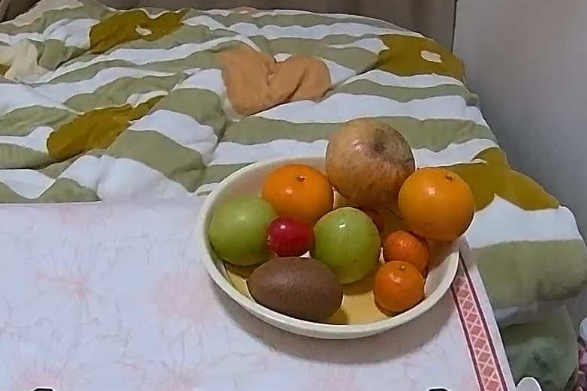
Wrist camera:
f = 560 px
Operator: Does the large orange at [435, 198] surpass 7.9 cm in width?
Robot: no
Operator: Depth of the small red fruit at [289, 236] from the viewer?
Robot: 38.5 cm
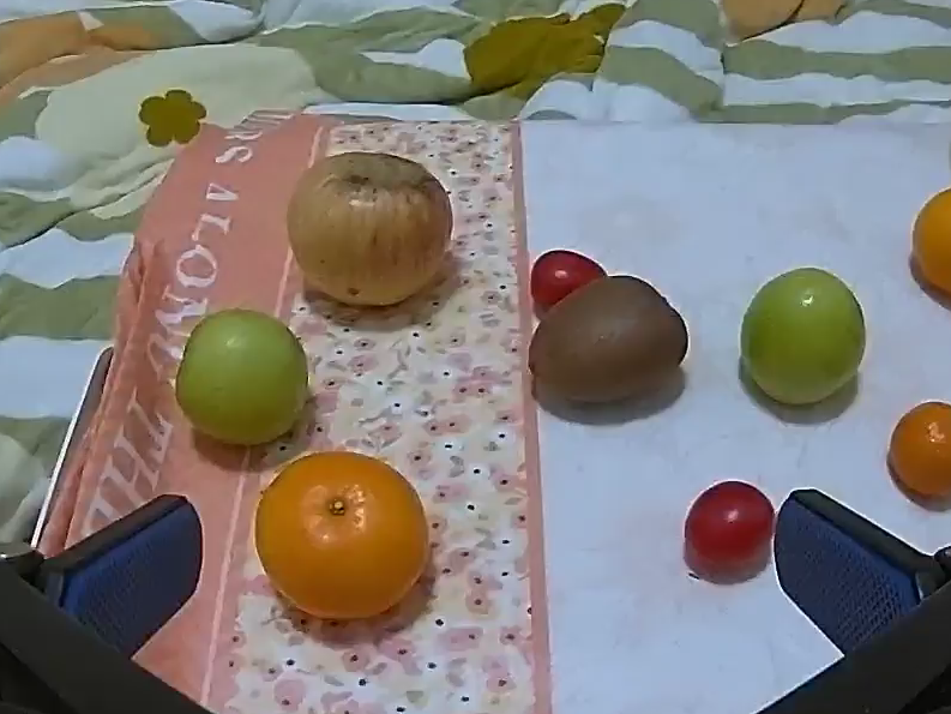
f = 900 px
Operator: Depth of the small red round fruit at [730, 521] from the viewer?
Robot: 29.6 cm
